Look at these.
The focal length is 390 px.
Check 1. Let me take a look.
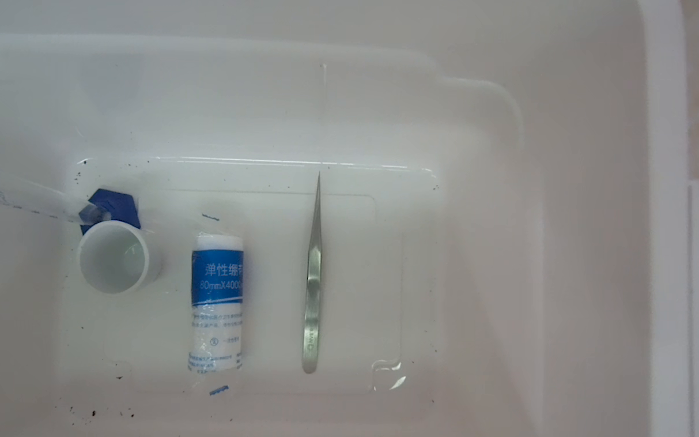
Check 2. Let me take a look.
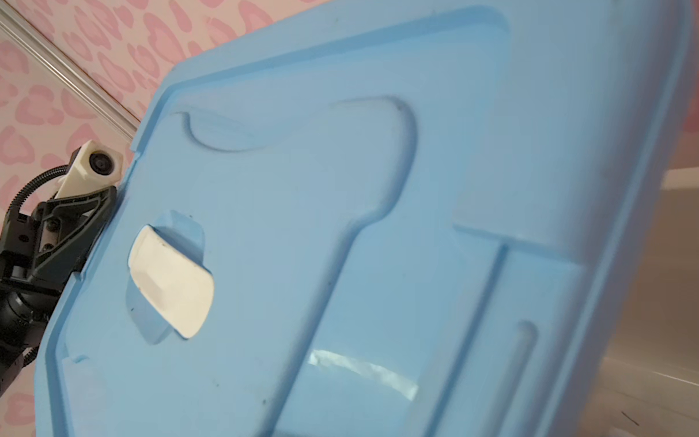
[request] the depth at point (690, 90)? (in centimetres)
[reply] about 7.1 centimeters
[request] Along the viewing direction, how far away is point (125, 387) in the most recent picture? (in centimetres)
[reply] about 16.0 centimeters
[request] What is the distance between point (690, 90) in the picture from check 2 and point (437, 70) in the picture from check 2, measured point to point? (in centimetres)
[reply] about 5.0 centimeters
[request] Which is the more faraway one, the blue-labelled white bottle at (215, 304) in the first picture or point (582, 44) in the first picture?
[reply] the blue-labelled white bottle at (215, 304) in the first picture
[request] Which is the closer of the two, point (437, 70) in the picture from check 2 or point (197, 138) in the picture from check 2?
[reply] point (437, 70) in the picture from check 2
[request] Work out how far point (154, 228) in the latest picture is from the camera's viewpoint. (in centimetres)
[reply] about 19.9 centimeters
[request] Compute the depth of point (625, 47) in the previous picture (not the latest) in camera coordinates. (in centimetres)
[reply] about 13.8 centimeters
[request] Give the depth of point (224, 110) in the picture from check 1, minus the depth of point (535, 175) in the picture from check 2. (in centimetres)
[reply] 15.4 centimeters
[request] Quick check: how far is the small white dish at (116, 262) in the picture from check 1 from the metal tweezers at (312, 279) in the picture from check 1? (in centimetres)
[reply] about 13.2 centimeters
